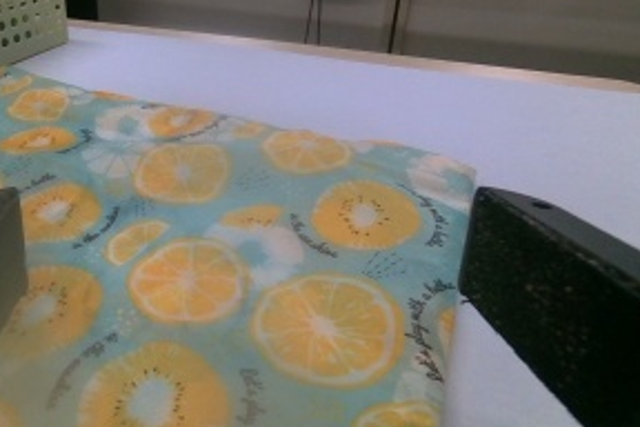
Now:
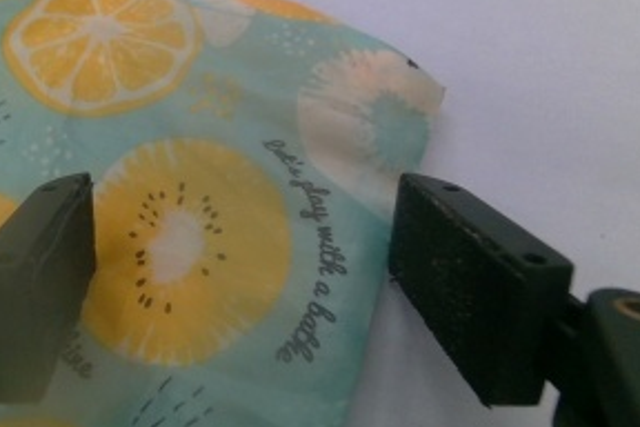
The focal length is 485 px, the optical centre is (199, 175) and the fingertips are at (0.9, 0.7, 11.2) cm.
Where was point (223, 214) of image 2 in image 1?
[383, 205]
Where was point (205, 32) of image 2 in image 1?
[354, 148]
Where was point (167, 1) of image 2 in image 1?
[333, 137]
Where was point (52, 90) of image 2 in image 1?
[287, 165]
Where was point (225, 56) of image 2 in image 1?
[367, 155]
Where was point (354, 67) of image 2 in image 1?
[429, 160]
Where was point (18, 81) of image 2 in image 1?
[270, 162]
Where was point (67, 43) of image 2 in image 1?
[291, 149]
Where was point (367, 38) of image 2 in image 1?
[431, 152]
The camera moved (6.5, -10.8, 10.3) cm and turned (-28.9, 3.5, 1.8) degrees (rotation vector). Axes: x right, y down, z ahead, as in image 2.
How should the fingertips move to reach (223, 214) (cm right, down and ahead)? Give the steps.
In image 1: (383, 205)
Lens distortion: small
With the camera's turn undone = (383, 205) rotated by (28.9, -3.5, -1.8) degrees = (364, -59)
Disparity in y = -59 - 214 = -273 px
Pixels from centre = -59 - 175 = -234 px
Depth = (focal length × move down - pixels from centre × move ahead) / disparity = (485 × (-10.8) - (-234) × 10.3) / (-273) = (-5238 - (-2410.2)) / (-273) = -2827.8 / (-273) = 10.4 cm
Right of the camera = (x - centre x) × depth / focal length = (223 - 199) × 10.4 / 485 = 0.5 cm
Down from the camera = (y - centre y) × depth / focal length = (214 - 175) × 10.4 / 485 = 0.8 cm
Offset = (right, down, depth) - fingertips = (0.5, 0.8, 10.4) - (0.9, 0.7, 11.2) = (-0.4, 0.1, -0.8) cm
Would the fingertips close on that exact spot? yes
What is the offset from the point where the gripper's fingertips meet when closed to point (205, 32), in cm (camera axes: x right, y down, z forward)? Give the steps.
In image 1: (354, 148)
Lens distortion: small
With the camera's turn undone = (354, 148) rotated by (28.9, -3.5, -1.8) degrees = (341, -131)
Disparity in y = -131 - 32 = -163 px
Pixels from centre = -131 - 175 = -306 px
Depth = (focal length × move down - pixels from centre × move ahead) / disparity = (485 × (-10.8) - (-306) × 10.3) / (-163) = (-5238 - (-3151.8)) / (-163) = -2086.2 / (-163) = 12.8 cm
Right of the camera = (x - centre x) × depth / focal length = (205 - 199) × 12.8 / 485 = 0.2 cm
Down from the camera = (y - centre y) × depth / focal length = (32 - 175) × 12.8 / 485 = -3.8 cm
Offset = (right, down, depth) - fingertips = (0.2, -3.8, 12.8) - (0.9, 0.7, 11.2) = (-0.7, -4.5, 1.6) cm
Would the fingertips close on that exact spot? no
